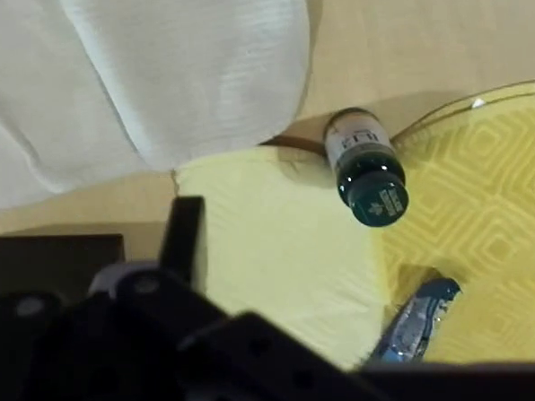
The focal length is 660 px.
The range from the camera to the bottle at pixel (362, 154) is 472mm.
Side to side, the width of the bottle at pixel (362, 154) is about 45mm.
